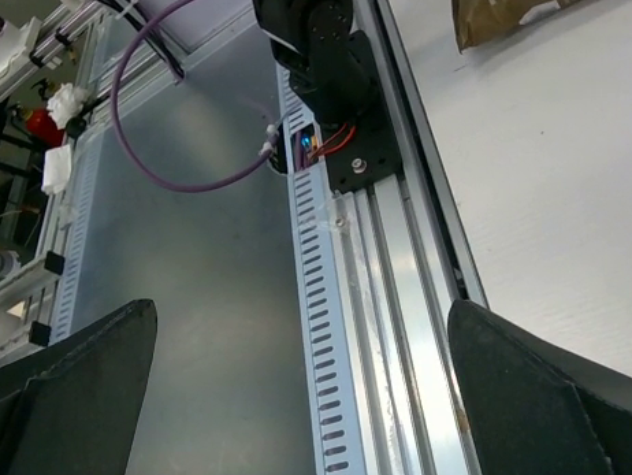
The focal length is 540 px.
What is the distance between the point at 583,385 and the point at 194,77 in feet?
2.454

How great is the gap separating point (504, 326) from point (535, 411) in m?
0.025

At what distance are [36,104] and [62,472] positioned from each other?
2856 millimetres

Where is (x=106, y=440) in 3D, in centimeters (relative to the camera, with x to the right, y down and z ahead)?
(-4.4, 4.2, 11.0)

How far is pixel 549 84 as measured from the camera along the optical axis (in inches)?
16.66

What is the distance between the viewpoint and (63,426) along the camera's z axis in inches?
3.58

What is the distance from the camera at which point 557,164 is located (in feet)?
1.276

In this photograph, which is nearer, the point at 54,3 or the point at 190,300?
the point at 190,300

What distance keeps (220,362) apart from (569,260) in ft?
0.991

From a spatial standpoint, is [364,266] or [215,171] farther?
[215,171]

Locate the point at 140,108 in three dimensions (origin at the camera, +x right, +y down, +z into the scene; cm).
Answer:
(-27.0, -19.7, 81.5)

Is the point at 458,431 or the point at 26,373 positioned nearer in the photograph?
the point at 26,373

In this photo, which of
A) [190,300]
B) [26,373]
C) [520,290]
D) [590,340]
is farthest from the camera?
[190,300]

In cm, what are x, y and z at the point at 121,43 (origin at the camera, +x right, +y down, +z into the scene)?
(-36.3, -36.1, 98.5)

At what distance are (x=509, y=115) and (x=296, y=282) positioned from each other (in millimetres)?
226

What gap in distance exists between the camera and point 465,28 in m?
0.443

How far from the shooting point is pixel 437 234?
0.420 metres

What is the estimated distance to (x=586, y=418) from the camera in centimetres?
7.7

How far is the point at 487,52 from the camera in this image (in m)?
0.473

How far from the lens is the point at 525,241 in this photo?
0.377 metres

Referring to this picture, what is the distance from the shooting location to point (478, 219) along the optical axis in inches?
15.94

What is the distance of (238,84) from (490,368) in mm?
624

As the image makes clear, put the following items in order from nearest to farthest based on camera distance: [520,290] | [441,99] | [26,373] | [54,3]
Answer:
[26,373] < [520,290] < [441,99] < [54,3]
